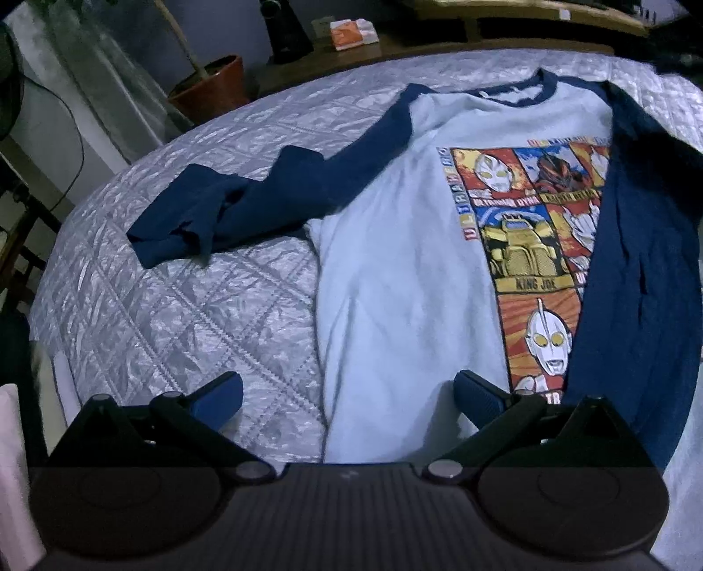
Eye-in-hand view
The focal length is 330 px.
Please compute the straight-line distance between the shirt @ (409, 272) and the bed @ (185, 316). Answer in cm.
Approximately 15.1 cm.

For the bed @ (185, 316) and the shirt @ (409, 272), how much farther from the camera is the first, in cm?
Approximately 3.4 cm.

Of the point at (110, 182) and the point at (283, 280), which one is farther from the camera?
The point at (110, 182).

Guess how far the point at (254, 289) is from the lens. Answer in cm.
Approximately 19.9 cm.

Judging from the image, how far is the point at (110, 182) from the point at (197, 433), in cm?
Approximately 51.5 cm.

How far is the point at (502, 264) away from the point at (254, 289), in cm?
Approximately 14.6 cm.

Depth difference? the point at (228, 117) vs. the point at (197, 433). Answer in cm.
Approximately 28.0 cm.

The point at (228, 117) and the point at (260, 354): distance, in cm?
Approximately 33.3 cm.

